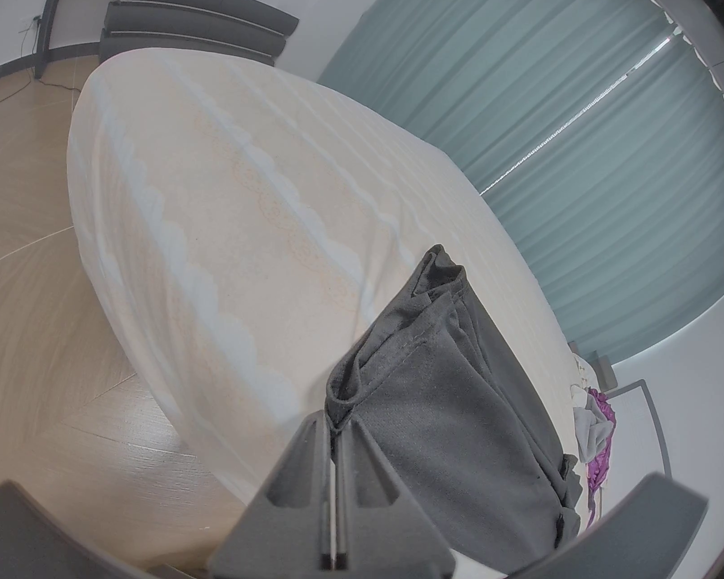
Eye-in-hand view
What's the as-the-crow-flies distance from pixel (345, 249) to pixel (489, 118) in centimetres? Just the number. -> 181.8
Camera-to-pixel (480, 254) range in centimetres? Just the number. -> 39.6
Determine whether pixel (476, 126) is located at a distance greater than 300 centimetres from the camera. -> nope
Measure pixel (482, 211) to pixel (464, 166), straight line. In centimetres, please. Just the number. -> 91.2
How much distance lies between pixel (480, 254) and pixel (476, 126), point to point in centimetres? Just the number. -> 151.9
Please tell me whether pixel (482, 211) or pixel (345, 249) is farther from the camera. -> pixel (482, 211)
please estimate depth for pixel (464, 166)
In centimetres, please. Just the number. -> 147.5
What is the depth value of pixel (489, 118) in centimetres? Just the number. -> 127.0
